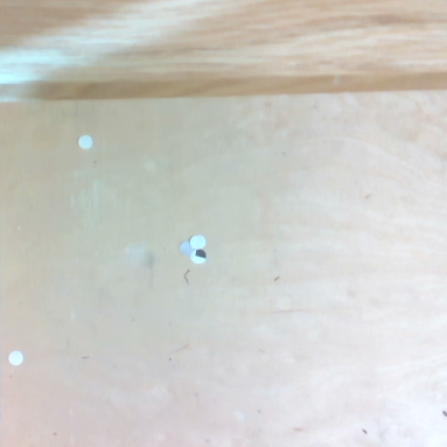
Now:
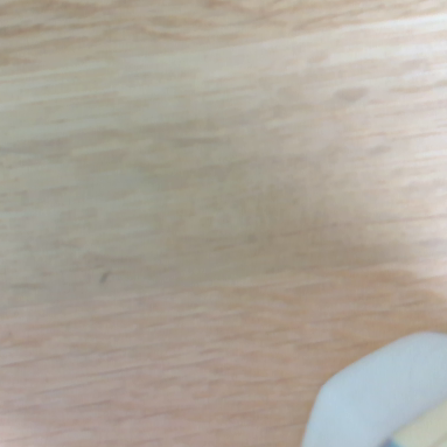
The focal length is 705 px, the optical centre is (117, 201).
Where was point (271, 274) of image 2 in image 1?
out of view
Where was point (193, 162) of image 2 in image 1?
out of view
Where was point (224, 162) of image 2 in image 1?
out of view
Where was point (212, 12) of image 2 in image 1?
out of view
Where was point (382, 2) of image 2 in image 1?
out of view
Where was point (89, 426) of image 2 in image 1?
out of view
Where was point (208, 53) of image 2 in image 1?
out of view
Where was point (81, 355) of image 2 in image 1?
out of view
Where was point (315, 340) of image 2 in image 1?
out of view
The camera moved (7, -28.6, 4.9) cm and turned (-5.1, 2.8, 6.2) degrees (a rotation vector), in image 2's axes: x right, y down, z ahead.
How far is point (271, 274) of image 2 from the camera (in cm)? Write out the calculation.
In image 1: out of view, so can't triangulate
Depth ≈ 15.6 cm
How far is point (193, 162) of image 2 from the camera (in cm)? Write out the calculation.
In image 1: out of view, so can't triangulate
Depth ≈ 15.5 cm
